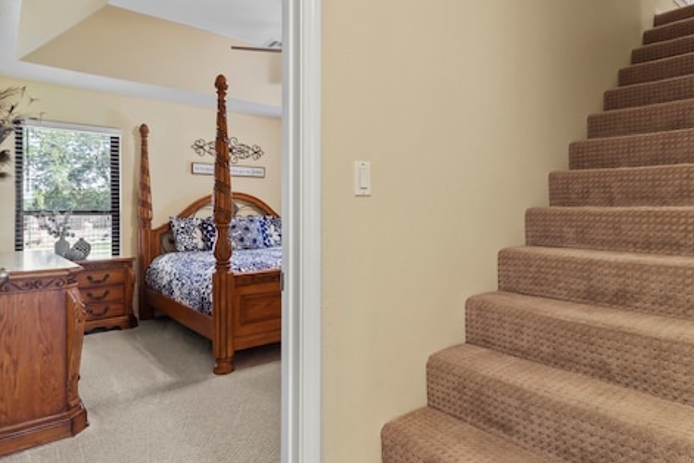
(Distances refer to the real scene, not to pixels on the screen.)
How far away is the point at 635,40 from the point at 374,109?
2.53m

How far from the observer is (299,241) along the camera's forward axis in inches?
57.0

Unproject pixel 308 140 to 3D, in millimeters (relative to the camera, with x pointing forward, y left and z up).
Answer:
(1440, 115, 277)

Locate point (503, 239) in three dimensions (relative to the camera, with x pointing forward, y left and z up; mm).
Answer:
(2118, -708, -35)

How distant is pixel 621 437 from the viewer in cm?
125

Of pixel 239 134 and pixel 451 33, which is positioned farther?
pixel 239 134

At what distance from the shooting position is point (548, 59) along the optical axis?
2344 mm

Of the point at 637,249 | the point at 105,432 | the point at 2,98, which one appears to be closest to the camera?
the point at 637,249

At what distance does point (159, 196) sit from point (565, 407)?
470 cm

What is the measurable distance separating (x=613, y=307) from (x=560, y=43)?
146 cm

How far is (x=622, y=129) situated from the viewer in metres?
2.51

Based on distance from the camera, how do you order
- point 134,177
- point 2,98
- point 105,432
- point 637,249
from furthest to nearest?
point 134,177
point 2,98
point 105,432
point 637,249

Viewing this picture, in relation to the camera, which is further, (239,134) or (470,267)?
(239,134)

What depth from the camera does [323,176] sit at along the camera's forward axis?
1.49 meters

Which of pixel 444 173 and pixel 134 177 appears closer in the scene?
pixel 444 173

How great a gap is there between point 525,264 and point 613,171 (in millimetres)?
668

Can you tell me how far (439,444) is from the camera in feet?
4.99

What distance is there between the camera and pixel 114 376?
10.9ft

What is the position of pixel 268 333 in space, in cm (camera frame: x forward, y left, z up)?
(357, 57, -75)

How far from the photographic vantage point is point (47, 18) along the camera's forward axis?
3458 mm

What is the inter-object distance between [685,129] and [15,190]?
17.1 feet

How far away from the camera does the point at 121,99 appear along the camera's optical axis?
4.93m

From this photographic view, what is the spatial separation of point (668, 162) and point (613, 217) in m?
0.51
